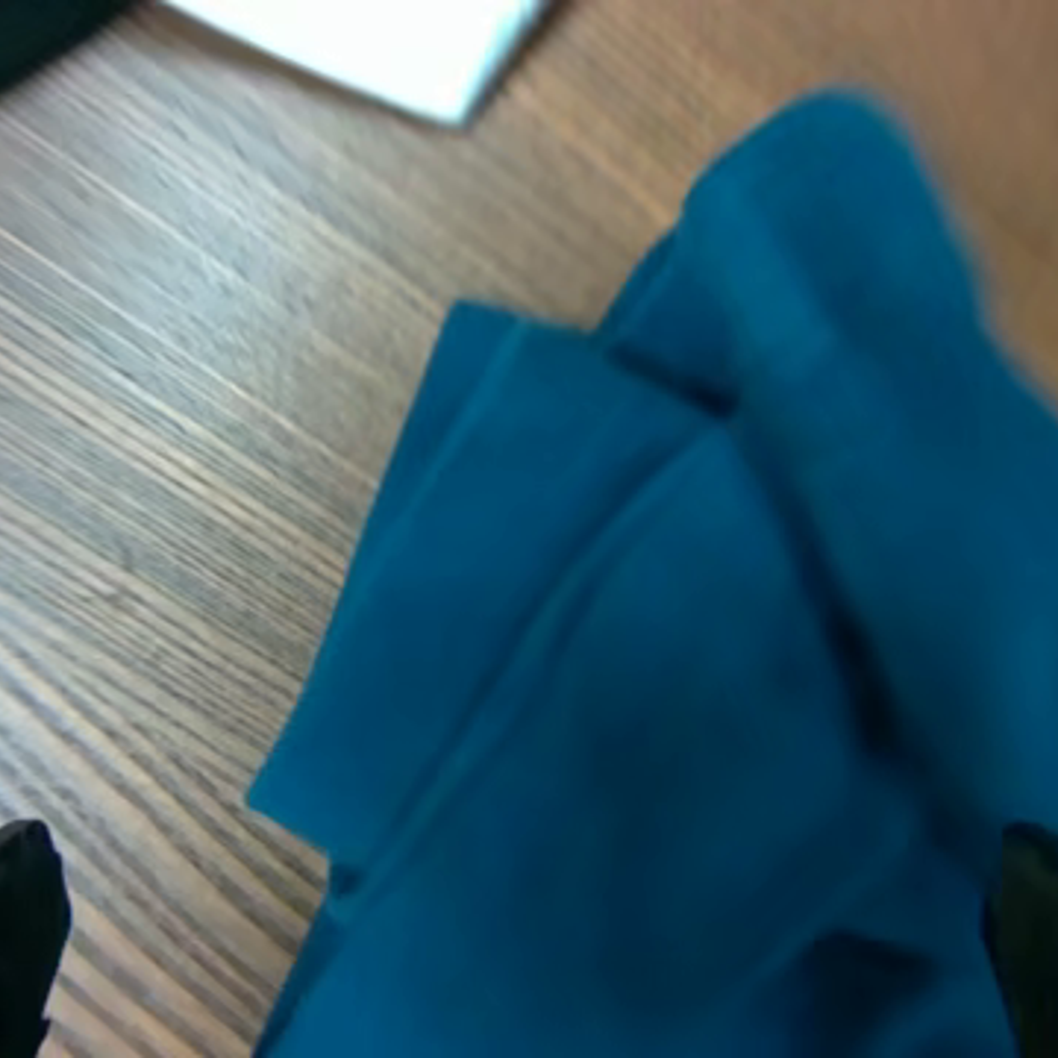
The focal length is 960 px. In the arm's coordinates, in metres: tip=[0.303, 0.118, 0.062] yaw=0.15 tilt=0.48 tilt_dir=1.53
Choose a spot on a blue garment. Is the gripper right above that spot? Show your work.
Blue garment: pixel (771, 630)
Spot straight below the gripper: (487, 732)
Error right in the image: about 0.051 m
Error up in the image: about 0.018 m
Image right, in the arm's axes = (cos(yaw), sin(yaw)) = (cos(0.15), sin(0.15)) = (0.989, 0.149)
Image up, in the arm's axes = (-sin(yaw), cos(yaw)) = (-0.149, 0.989)
Move = error right * image right + error up * image up = 0.051 * (0.989, 0.149) + 0.018 * (-0.149, 0.989) = (0.048, 0.025) m
Target = tip + move = (0.303, 0.118) + (0.048, 0.025) = (0.351, 0.143) m
Distance to move = sqrt(0.048^2 + 0.025^2) = 0.054 m
Lined up (within 0.02 m)? 0.054 >= 0.02, so no
